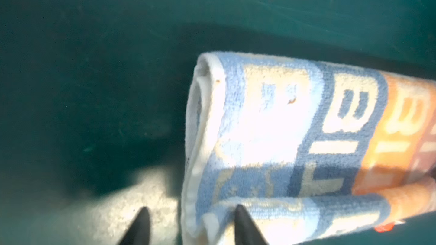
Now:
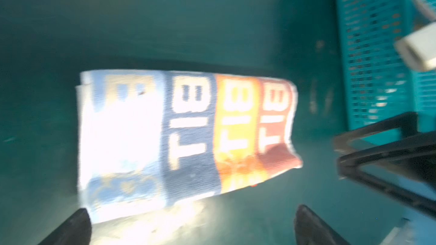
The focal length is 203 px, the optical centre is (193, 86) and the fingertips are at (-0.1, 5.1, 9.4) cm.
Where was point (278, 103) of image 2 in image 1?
out of view
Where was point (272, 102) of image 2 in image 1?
out of view
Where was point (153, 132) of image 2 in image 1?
[285, 159]
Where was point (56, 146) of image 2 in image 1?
[150, 167]
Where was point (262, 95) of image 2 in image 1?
out of view
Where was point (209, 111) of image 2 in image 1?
[365, 132]
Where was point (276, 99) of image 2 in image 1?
out of view
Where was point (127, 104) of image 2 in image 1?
[268, 117]
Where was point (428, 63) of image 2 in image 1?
out of view
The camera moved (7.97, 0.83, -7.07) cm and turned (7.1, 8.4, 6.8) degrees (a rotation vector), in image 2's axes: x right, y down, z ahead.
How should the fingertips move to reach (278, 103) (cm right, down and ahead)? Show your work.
In image 1: out of view, so can't triangulate
Estimated depth ~ 25.6 cm
Right of the camera ~ 10.8 cm
Down from the camera ~ 1.9 cm
Offset = (right, down, depth) - fingertips = (10.8, 1.9, 25.6) - (-0.1, 5.1, 9.4) = (10.9, -3.2, 16.2) cm
Between the fingers? no
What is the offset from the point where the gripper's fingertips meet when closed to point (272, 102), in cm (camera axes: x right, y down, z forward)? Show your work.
In image 1: out of view, so can't triangulate
Estimated depth ~ 25.1 cm
Right of the camera = (x - centre x) * depth / focal length = (272 - 193) * 25.1 / 203 = 9.8 cm
Down from the camera = (y - centre y) * depth / focal length = (102 - 86) * 25.1 / 203 = 2.0 cm
Offset = (right, down, depth) - fingertips = (9.8, 2.0, 25.1) - (-0.1, 5.1, 9.4) = (9.9, -3.1, 15.7) cm
Between the fingers? no
